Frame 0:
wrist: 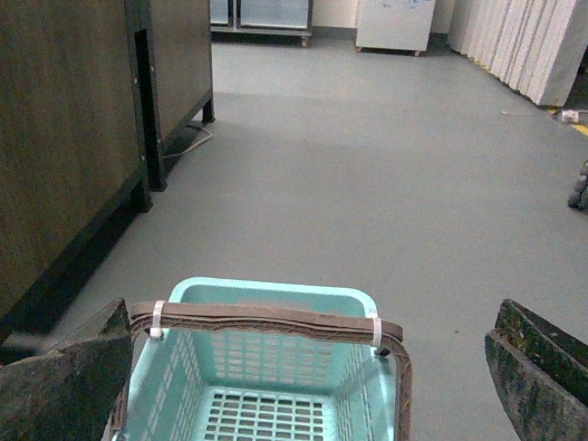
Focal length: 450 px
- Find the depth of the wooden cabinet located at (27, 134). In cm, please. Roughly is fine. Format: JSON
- {"estimate_cm": 66}
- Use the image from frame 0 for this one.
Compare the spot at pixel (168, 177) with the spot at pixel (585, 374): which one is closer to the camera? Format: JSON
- {"estimate": "spot at pixel (585, 374)"}
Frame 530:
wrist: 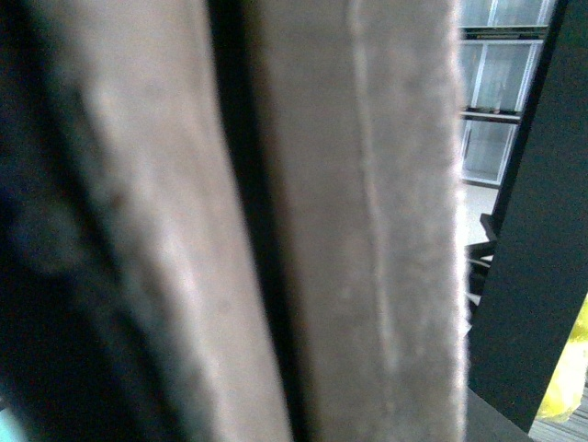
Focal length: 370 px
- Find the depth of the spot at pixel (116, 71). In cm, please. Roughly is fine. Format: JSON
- {"estimate_cm": 5}
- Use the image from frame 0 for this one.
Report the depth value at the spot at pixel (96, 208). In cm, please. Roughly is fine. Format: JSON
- {"estimate_cm": 92}
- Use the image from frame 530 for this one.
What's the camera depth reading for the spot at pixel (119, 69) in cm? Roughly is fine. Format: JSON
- {"estimate_cm": 5}
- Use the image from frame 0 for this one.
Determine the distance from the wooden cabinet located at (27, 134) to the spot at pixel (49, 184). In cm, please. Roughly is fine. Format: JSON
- {"estimate_cm": 10}
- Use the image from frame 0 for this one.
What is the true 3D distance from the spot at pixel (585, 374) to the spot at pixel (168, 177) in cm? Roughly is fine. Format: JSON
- {"estimate_cm": 140}
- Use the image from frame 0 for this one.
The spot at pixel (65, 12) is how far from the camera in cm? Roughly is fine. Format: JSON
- {"estimate_cm": 75}
